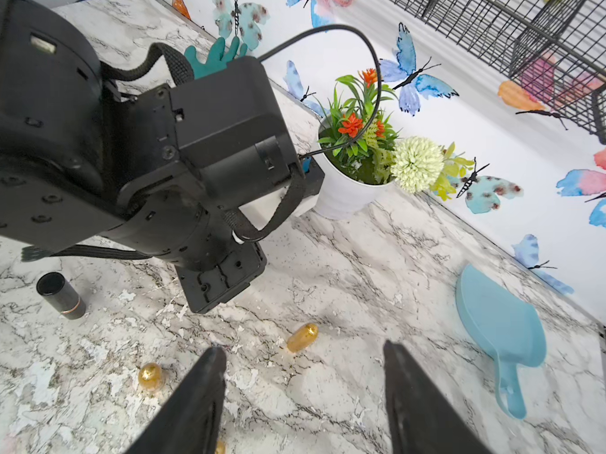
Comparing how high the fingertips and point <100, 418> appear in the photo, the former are higher.
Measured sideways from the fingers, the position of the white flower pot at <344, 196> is 6 cm to the right.
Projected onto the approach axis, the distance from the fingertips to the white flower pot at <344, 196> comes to 30 cm.
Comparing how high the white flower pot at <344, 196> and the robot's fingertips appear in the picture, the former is higher.
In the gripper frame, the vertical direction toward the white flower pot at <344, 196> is down.
